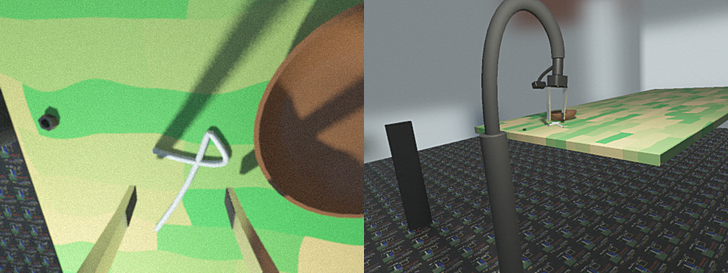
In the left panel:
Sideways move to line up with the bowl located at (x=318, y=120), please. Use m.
right by 0.098 m
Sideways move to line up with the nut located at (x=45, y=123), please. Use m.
left by 0.120 m
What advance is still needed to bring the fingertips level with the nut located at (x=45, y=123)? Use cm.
3.7 cm
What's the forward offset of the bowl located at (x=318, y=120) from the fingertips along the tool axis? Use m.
0.009 m
